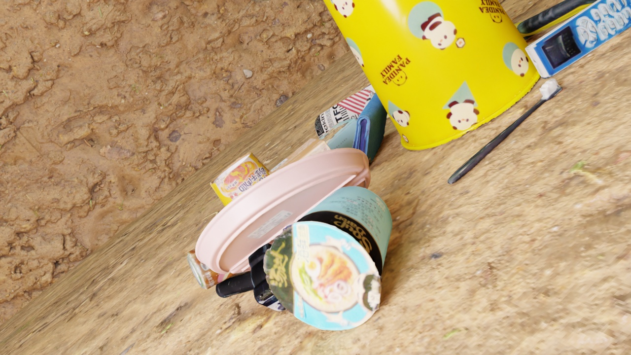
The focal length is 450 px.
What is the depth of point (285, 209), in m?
0.519
